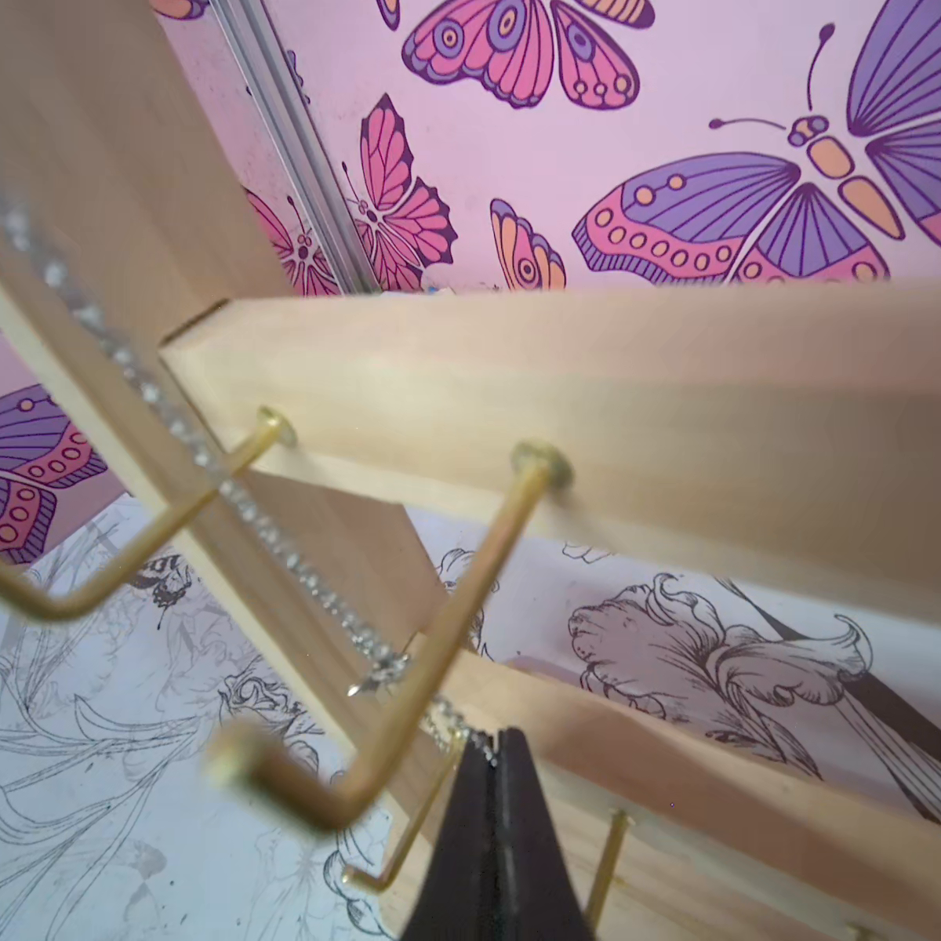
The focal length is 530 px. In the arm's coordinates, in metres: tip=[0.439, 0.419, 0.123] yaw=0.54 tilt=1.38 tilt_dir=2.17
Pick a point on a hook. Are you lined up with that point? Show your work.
Hook: at (481, 571)
Going straight down, the gripper lands at: (593, 934)
Gap right in the image ≈ 0.017 m (measured in the arm's xy plane; from this camera angle, the point appears left of the landing spot)
Gap up in the image ≈ -0.015 m (measured in the arm's xy plane; from this camera angle, the point appears above the landing spot)
Image right, in the arm's axes = (cos(yaw), sin(yaw)) = (cos(0.54), sin(0.54)) = (0.858, 0.514)
Image up, in the arm's axes = (-sin(yaw), cos(yaw)) = (-0.514, 0.858)
Move = gap right × image right + gap up × image up = 0.017 × (0.858, 0.514) + (-0.015) × (-0.514, 0.858) = (0.022, -0.004) m
Target = tip + move = (0.439, 0.419) + (0.022, -0.004) = (0.461, 0.415) m
Distance to move = √(0.022² + (-0.004)²) = 0.022 m
Lined up (within 0.02 m)? 0.022 ≥ 0.02, so no
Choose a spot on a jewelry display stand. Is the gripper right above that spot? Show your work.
Jewelry display stand: at (731, 390)
Going straight down, the gripper lands at: (593, 934)
Gap right in the image ≈ 0.037 m
Gap up in the image ≈ -0.010 m (measured in the arm's xy plane; from this camera angle, the point appears above the landing spot)
Image right, in the arm's axes = (cos(yaw), sin(yaw)) = (cos(0.54), sin(0.54)) = (0.858, 0.514)
Image up, in the arm's axes = (-sin(yaw), cos(yaw)) = (-0.514, 0.858)
Move = gap right × image right + gap up × image up = 0.037 × (0.858, 0.514) + (-0.010) × (-0.514, 0.858) = (0.037, 0.010) m
Target = tip + move = (0.439, 0.419) + (0.037, 0.010) = (0.476, 0.429) m
Distance to move = √(0.037² + 0.010²) = 0.038 m
Lined up (within 0.02 m)? 0.038 ≥ 0.02, so no
